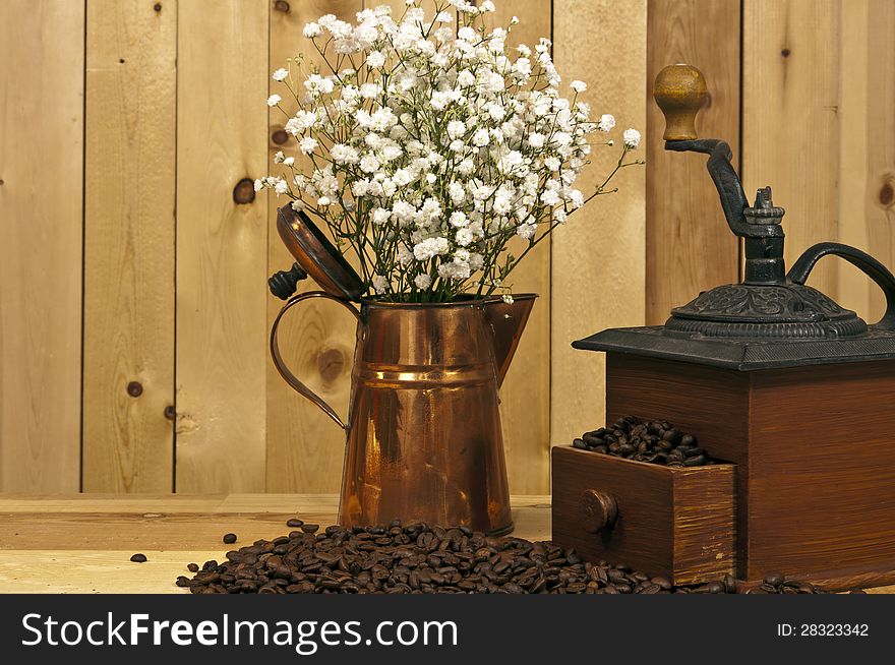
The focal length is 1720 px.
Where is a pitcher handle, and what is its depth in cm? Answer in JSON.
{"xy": [287, 370], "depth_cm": 125.4}
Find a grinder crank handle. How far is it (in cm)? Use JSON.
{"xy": [683, 137], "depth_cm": 123.6}
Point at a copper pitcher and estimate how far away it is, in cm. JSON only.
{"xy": [425, 411], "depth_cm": 120.8}
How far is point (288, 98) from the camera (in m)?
1.540
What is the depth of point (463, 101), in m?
1.194
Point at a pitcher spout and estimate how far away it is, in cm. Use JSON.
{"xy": [506, 326], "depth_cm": 128.3}
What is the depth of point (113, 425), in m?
1.548
